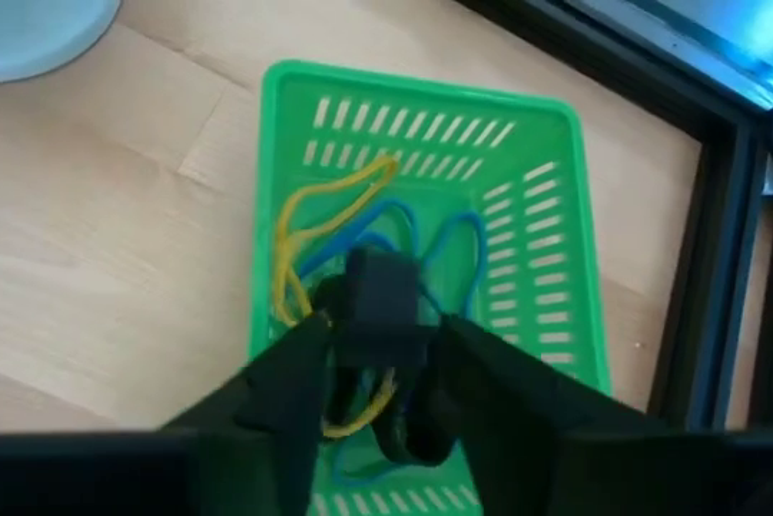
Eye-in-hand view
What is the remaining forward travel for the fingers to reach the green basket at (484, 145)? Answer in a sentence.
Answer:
The forward distance from the fingertips along the approach axis to the green basket is 3.6 inches.
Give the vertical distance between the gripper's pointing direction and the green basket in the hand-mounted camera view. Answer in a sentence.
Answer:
The vertical component of the green basket's offset from the gripper axis, in the wrist image, is 1.3 inches up.
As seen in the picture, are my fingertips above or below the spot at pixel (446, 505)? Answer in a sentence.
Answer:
The fingertips appear above the spot at pixel (446, 505) in the picture.
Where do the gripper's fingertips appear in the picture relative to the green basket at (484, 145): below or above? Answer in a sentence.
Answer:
In the picture, the gripper's fingertips are below the green basket at (484, 145).
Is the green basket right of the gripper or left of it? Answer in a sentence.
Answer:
In the photo, the green basket is found to the right of the gripper.
